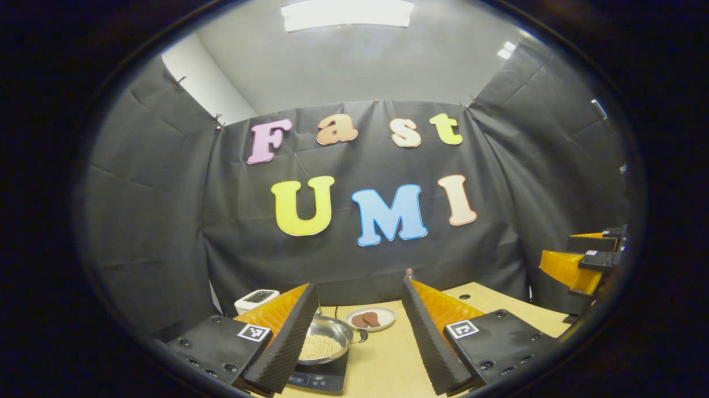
The camera depth at pixel x=507, y=221 is 745 millimetres.
Between pixel x=390, y=126 and pixel x=323, y=281, the one that lies farther from the camera is pixel x=390, y=126.
Pixel x=381, y=75 lies at roughly 2110 millimetres from the camera.
Measured point to point, pixel x=507, y=221 and pixel x=390, y=126 are 999 millimetres apart.
The depth of pixel x=433, y=199 is 959 millimetres.
